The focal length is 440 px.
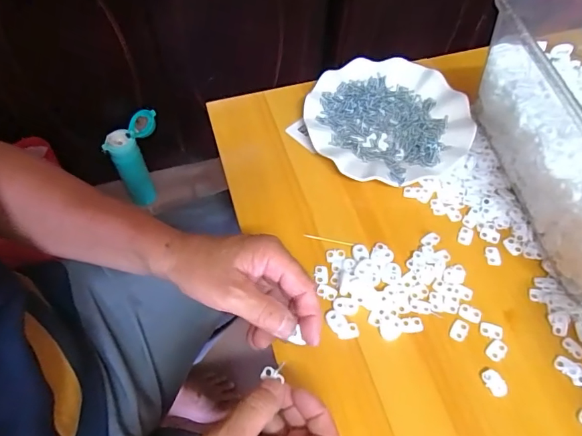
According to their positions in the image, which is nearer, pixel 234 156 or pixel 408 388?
pixel 408 388

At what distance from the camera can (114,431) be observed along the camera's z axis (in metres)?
0.419

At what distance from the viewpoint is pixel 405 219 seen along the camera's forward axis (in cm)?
46.9

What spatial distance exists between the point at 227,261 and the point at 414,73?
36.3 cm

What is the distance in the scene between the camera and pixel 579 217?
386 mm

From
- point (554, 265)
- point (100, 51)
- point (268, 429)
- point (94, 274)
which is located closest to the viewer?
point (268, 429)

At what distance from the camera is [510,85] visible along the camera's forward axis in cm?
46.9

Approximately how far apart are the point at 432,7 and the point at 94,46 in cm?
63.3

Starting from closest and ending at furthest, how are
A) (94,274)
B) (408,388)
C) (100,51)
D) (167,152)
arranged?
(408,388)
(94,274)
(100,51)
(167,152)

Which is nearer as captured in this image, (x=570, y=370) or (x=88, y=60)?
(x=570, y=370)

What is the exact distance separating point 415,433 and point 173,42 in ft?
2.416

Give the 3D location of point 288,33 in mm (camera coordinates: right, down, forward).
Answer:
(-6, -398, 953)

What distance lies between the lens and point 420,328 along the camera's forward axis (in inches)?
15.98

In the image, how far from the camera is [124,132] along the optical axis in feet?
2.880

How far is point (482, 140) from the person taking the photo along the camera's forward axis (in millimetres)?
512

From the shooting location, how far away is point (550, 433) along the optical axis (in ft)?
1.206

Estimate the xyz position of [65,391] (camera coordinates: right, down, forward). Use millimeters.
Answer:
(-183, 141, 344)

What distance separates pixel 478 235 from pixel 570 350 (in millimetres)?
124

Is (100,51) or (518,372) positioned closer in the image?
(518,372)

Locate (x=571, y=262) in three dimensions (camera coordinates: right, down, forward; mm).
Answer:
(242, 39, 404)

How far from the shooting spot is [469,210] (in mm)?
472

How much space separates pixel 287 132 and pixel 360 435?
32.7 cm

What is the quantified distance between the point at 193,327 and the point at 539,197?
1.285ft
